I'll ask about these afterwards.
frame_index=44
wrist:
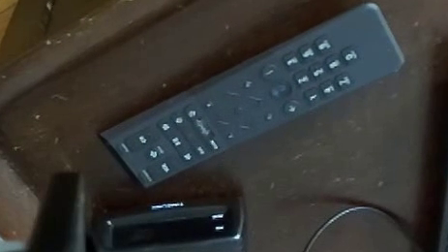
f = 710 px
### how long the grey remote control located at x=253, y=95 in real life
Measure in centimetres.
17.0

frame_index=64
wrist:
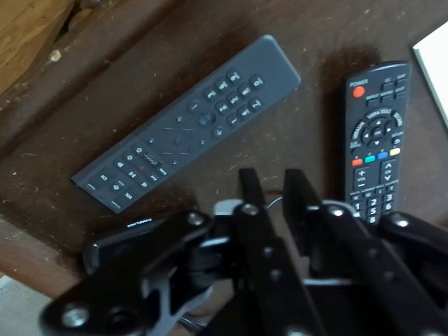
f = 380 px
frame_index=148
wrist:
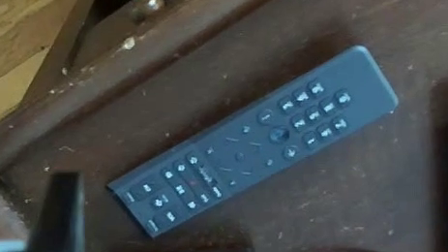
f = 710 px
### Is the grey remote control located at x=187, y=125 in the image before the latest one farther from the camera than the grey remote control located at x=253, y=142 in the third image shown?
no

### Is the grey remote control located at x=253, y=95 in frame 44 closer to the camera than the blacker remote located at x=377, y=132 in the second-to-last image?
no

